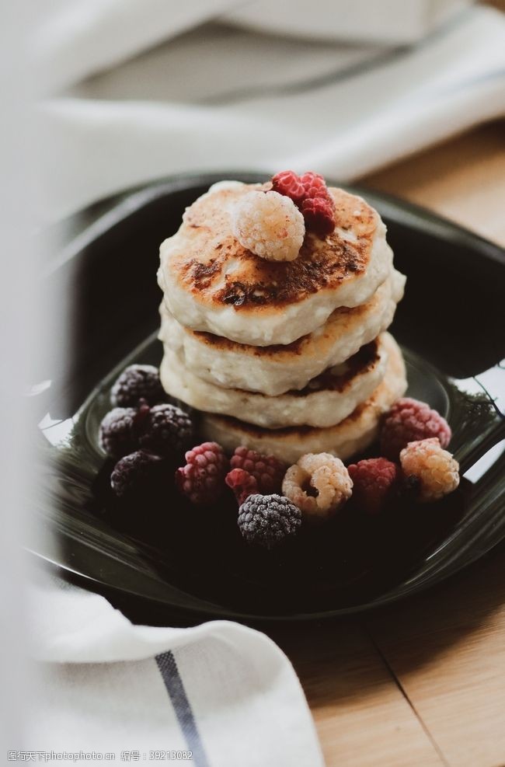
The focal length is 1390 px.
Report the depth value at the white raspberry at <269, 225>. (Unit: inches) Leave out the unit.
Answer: 17.3
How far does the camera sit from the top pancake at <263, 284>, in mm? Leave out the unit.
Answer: 449
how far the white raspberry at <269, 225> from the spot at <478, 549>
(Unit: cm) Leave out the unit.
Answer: 12.1
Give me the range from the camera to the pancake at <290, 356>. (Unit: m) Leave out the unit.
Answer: 0.453
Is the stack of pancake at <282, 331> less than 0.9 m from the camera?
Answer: Yes.
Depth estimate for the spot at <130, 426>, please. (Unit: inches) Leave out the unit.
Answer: 18.8
